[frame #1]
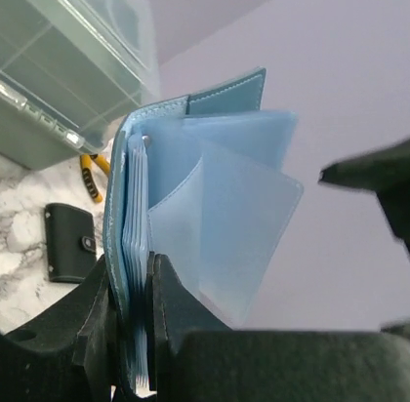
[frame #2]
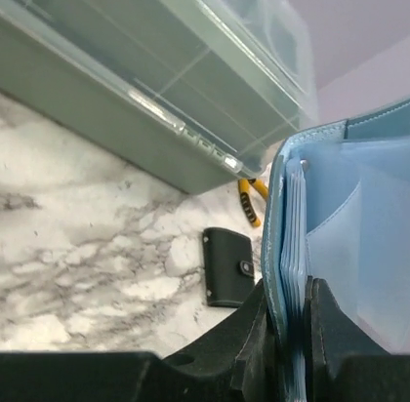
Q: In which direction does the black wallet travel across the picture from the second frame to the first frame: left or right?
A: Left
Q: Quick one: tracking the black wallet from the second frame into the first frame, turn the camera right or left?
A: Left
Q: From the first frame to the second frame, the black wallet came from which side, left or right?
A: Left
